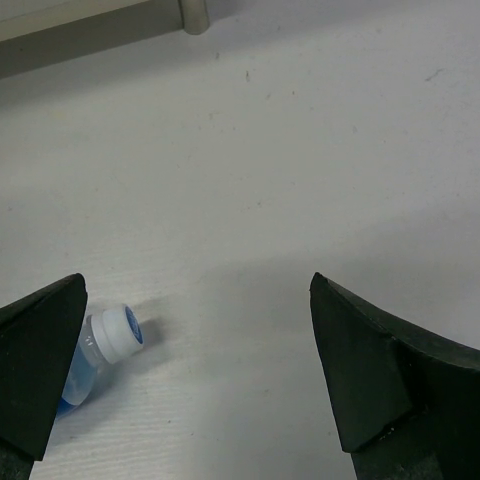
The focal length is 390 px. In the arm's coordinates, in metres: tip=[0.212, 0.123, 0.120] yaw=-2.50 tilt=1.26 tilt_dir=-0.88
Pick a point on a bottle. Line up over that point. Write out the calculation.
Bottle: at (109, 339)
Spot straight below the gripper: (229, 332)
Error right in the image ≈ -0.062 m
Error up in the image ≈ -0.010 m
Image right, in the arm's axes = (cos(yaw), sin(yaw)) = (cos(-2.50), sin(-2.50)) = (-0.801, -0.598)
Image up, in the arm's axes = (-sin(yaw), cos(yaw)) = (0.598, -0.801)
Move = error right · image right + error up · image up = -0.062 · (-0.801, -0.598) + (-0.010) · (0.598, -0.801) = (0.044, 0.045) m
New position = tip + move = (0.212, 0.123) + (0.044, 0.045) = (0.256, 0.168) m
Distance to move = √(0.044² + 0.045²) = 0.063 m
Already lined up (within 0.02 m)? 0.063 ≥ 0.02, so no
